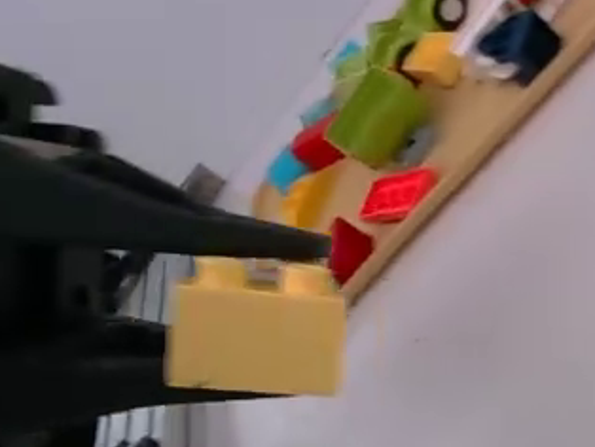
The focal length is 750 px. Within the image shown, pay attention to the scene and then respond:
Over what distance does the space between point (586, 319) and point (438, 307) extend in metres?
0.11

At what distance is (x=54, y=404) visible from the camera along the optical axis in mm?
154

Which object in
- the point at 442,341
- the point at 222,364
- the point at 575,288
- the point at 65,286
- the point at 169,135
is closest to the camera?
the point at 222,364

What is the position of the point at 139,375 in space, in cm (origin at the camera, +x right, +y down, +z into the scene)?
(-3.2, 3.2, 15.5)

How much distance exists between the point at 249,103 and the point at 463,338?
1.762 feet

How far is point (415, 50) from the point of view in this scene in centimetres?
56.6

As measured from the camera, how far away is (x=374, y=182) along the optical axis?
531 millimetres

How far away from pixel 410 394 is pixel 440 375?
0.080 feet

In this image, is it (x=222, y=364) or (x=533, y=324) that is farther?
(x=533, y=324)

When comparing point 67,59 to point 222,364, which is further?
point 67,59

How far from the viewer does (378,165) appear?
1.738 ft

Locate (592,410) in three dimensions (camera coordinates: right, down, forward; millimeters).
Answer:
(124, 79, 297)

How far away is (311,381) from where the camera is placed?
0.14 m

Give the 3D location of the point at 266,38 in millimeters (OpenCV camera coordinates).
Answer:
(-31, -196, 832)

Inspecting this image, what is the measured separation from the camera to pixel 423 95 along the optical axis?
22.43 inches

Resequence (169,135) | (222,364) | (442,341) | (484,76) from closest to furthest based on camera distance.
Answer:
(222,364)
(442,341)
(484,76)
(169,135)

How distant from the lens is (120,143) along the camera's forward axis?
0.89 meters

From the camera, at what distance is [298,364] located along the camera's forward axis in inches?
5.61

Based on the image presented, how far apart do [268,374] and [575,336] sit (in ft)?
0.75

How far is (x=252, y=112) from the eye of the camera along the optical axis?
87.7cm

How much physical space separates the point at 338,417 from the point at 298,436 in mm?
42

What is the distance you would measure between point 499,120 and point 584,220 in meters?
0.12

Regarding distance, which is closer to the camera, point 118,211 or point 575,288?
point 118,211
